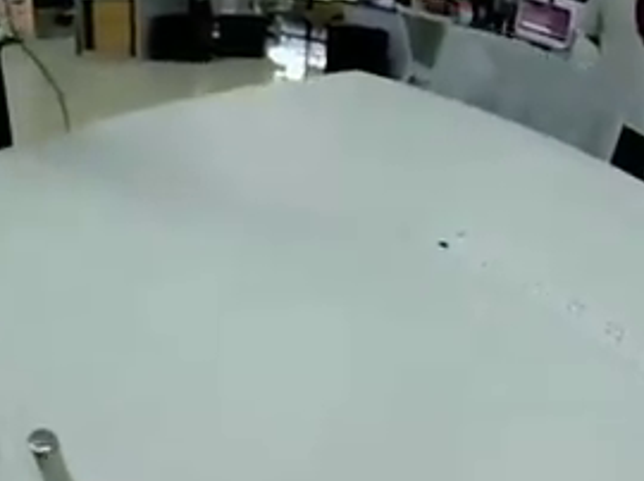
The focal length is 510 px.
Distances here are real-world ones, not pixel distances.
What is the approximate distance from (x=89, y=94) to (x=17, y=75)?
1.26m

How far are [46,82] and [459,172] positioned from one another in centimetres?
431.7

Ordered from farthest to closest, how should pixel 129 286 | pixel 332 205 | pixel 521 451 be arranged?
pixel 332 205
pixel 129 286
pixel 521 451

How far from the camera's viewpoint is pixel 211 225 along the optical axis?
17.05 inches

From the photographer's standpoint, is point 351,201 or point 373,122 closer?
point 351,201

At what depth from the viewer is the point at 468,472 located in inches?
9.68

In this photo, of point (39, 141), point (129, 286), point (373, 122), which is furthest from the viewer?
point (373, 122)

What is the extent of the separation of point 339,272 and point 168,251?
0.14 meters

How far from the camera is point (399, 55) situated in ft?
14.96

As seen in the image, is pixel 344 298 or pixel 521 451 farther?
pixel 344 298

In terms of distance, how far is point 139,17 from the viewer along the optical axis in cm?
452.9

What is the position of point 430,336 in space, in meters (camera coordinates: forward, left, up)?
(0.341, -0.077, -0.063)

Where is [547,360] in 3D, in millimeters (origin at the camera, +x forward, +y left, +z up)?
(340, -170, -79)

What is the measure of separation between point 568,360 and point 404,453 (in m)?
0.17

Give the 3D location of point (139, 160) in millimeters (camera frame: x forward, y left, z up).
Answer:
(545, 202, 95)

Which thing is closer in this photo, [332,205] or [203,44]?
[332,205]

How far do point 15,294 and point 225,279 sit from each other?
156 millimetres

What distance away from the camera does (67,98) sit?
3.50m

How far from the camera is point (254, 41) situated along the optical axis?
5111mm

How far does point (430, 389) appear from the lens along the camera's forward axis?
29.8cm

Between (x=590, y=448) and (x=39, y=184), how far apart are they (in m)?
0.55

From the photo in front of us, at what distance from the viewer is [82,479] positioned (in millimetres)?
202

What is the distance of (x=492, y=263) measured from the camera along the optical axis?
45.0cm
